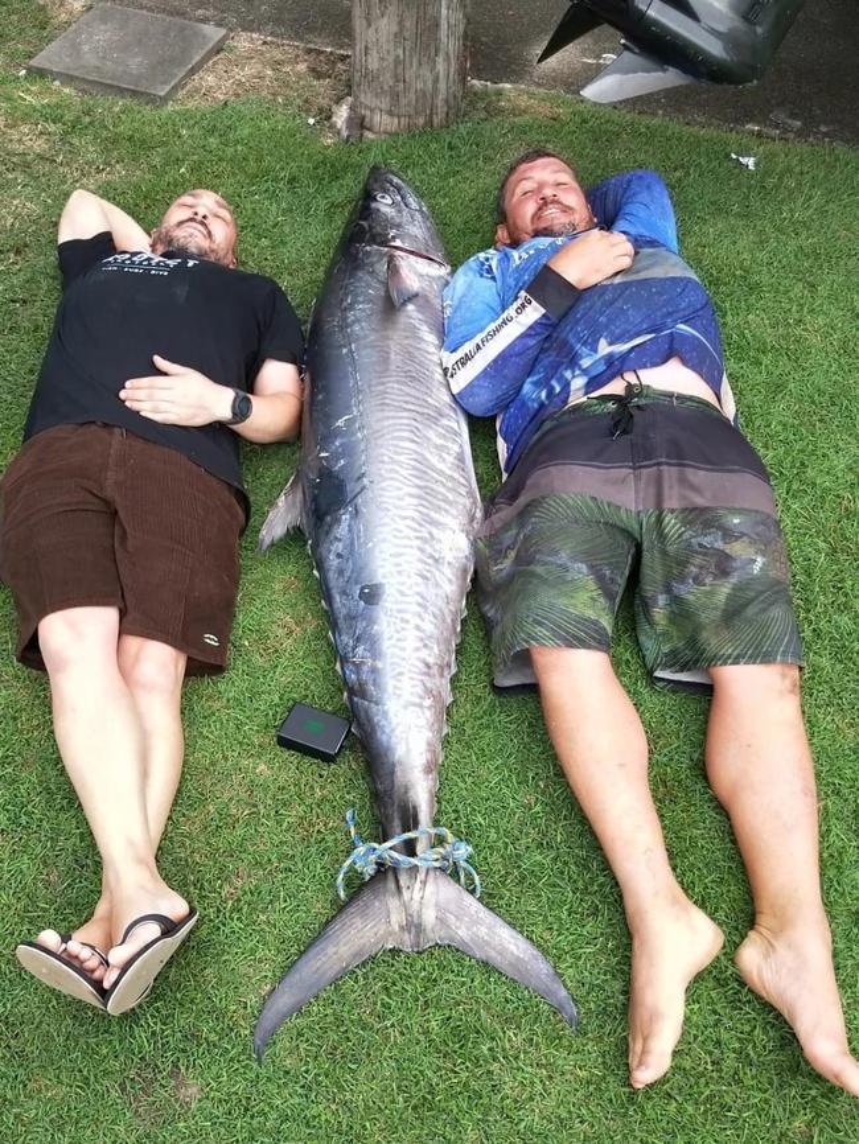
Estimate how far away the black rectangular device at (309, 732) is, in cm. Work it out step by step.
Opposite edges: (282, 722), (344, 744)
Real size ≈ 18.4 cm
Size in pixels = √((344 − 282)² + (744 − 722)²) = 66 px
Focal length ≈ 880 px
Depth = focal length × real size / size in pixels = 880 × 18.4 / 66 = 245.3 cm
